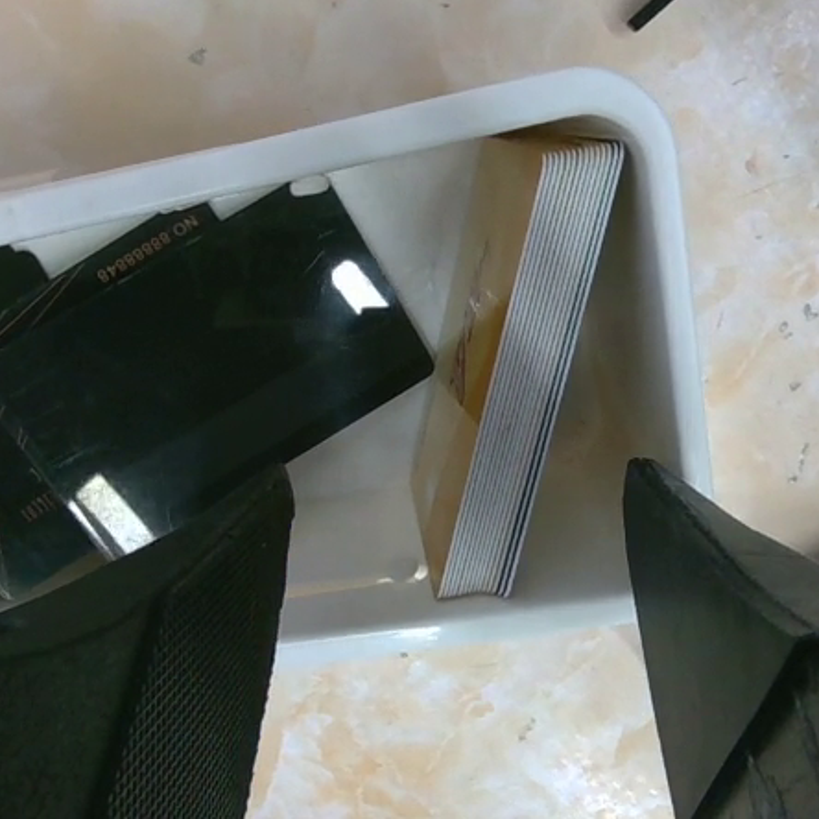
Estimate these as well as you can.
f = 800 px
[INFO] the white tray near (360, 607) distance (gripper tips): 1.3 inches
